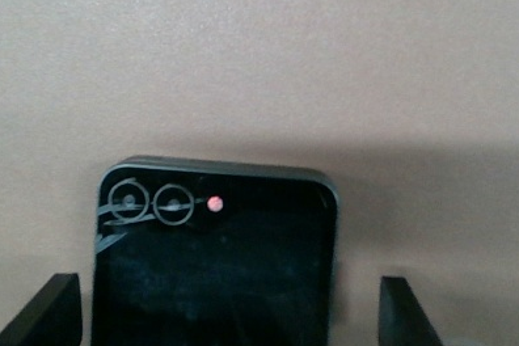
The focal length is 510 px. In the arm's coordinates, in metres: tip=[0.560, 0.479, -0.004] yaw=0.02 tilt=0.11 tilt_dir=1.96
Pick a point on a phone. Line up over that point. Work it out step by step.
Phone: at (216, 252)
Where the gripper would land: (234, 288)
Gap right in the image ≈ -0.004 m
Gap up in the image ≈ 0.017 m
Image right, in the arm's axes = (cos(yaw), sin(yaw)) = (cos(0.02), sin(0.02)) = (1.000, 0.020)
Image up, in the arm's axes = (-sin(yaw), cos(yaw)) = (-0.020, 1.000)
Move = gap right · image right + gap up · image up = -0.004 · (1.000, 0.020) + 0.017 · (-0.020, 1.000) = (-0.004, 0.017) m
Goal = tip + move = (0.560, 0.479) + (-0.004, 0.017) = (0.556, 0.496) m
Length of the move = √((-0.004)² + 0.017²) = 0.017 m
Lined up already (within 0.02 m)? 0.017 < 0.02, so yes
